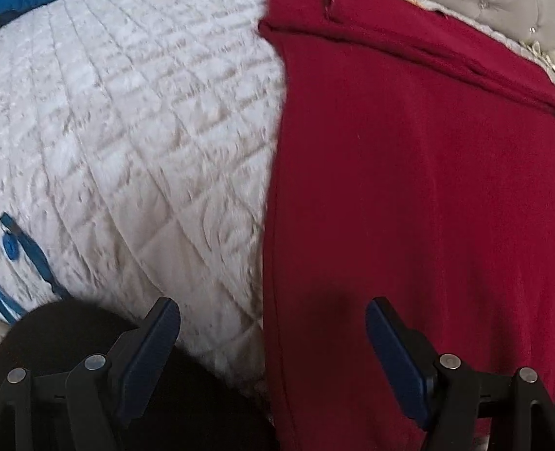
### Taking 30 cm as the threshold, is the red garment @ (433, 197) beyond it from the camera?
no

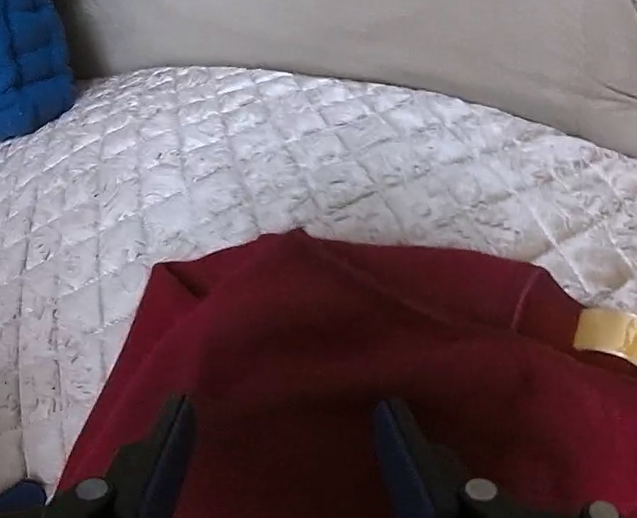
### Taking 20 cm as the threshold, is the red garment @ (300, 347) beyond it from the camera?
no

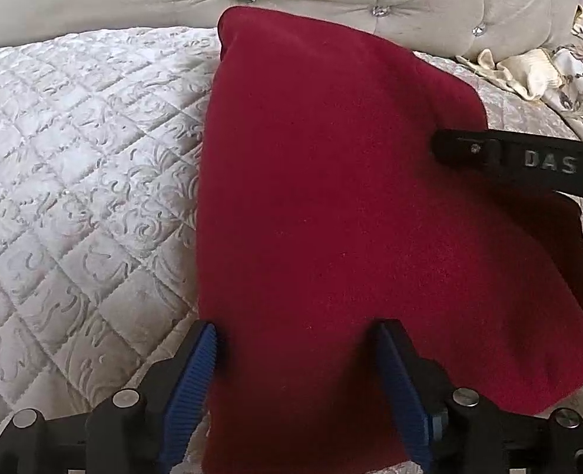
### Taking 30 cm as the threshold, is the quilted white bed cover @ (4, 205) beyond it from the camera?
no

